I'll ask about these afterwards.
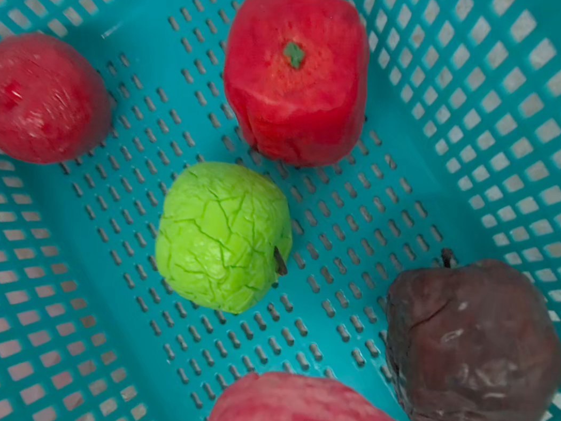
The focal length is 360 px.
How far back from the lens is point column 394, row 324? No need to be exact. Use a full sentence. The camera is separated from point column 394, row 324 by 15 centimeters.
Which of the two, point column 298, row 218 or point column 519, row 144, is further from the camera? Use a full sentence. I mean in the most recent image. Of point column 298, row 218 and point column 519, row 144, the one with the larger depth is point column 298, row 218.
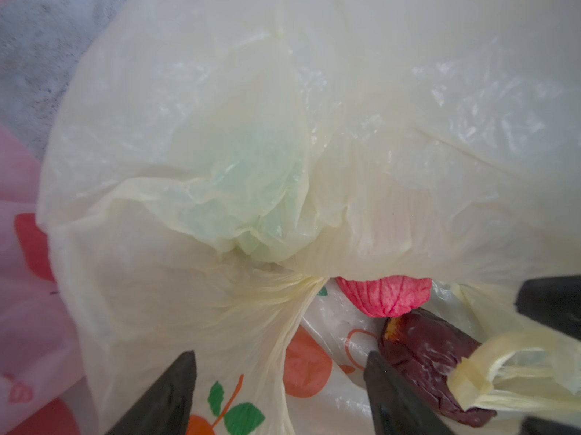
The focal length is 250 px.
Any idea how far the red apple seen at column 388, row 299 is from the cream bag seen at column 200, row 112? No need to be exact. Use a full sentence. The direct distance between the red apple seen at column 388, row 299 and the cream bag seen at column 200, row 112 works out to 14 centimeters.
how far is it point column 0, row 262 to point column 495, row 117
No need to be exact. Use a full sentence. Measured in 3D, the distance from point column 0, row 262 to point column 495, row 117 is 17 centimeters.
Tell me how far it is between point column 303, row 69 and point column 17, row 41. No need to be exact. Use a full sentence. Point column 303, row 69 and point column 17, row 41 are 22 centimeters apart.
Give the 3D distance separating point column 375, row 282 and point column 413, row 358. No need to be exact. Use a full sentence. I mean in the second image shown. The 3D distance between point column 375, row 282 and point column 413, row 358 comes to 6 centimeters.
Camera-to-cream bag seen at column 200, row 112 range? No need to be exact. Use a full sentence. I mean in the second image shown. The camera depth at the cream bag seen at column 200, row 112 is 8 centimeters.
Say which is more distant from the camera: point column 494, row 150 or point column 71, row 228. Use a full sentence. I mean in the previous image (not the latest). Of the two, point column 494, row 150 and point column 71, row 228, the farther is point column 71, row 228.
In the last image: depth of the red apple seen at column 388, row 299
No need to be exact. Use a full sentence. The red apple seen at column 388, row 299 is at a depth of 16 centimeters.
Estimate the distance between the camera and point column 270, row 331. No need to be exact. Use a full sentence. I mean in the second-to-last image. The estimated depth of point column 270, row 331 from the camera is 20 centimeters.
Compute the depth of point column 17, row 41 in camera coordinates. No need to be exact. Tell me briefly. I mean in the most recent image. The depth of point column 17, row 41 is 16 centimeters.
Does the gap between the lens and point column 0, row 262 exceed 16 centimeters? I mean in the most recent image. Nope.
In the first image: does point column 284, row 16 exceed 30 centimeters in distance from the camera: Nope.
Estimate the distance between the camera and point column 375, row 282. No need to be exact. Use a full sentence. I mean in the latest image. Measured from the camera, point column 375, row 282 is 16 centimeters away.
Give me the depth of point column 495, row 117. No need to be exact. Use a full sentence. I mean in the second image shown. From the look of it, point column 495, row 117 is 8 centimeters from the camera.
